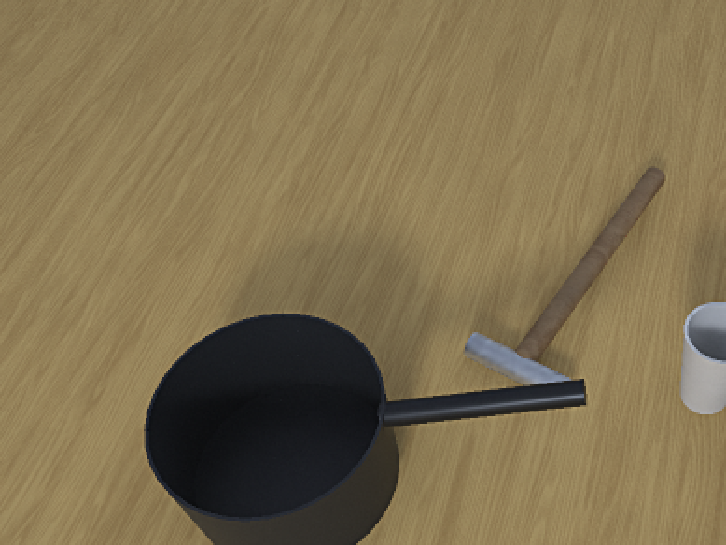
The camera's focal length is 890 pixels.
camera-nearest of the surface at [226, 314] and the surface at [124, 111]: the surface at [226, 314]
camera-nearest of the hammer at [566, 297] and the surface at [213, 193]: the hammer at [566, 297]
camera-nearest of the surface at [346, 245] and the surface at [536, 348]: the surface at [536, 348]
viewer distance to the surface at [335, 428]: 0.863 m
